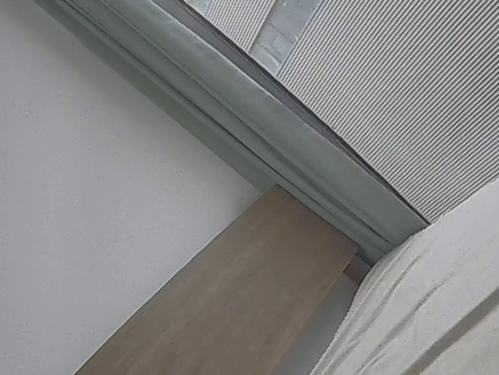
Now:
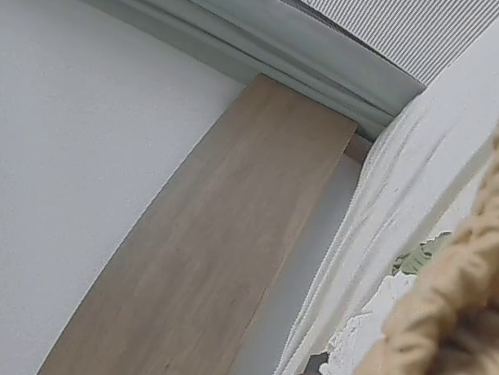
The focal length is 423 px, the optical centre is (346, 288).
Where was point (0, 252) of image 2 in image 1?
[5, 309]
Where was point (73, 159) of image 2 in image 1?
[91, 235]
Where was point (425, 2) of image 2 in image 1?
[438, 148]
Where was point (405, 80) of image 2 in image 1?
[409, 214]
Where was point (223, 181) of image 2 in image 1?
[226, 285]
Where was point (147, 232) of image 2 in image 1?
[148, 321]
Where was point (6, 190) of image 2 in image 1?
[22, 250]
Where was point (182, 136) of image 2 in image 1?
[195, 232]
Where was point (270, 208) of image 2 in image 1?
[265, 318]
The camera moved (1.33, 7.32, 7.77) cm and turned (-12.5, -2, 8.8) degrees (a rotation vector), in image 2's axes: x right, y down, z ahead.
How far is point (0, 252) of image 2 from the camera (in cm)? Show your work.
Same point in image 1: (5, 309)
Lens distortion: too large to triangulate
Depth ~ 87.7 cm
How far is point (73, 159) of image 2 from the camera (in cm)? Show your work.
Same point in image 1: (91, 235)
Lens distortion: too large to triangulate
Depth ~ 103.9 cm
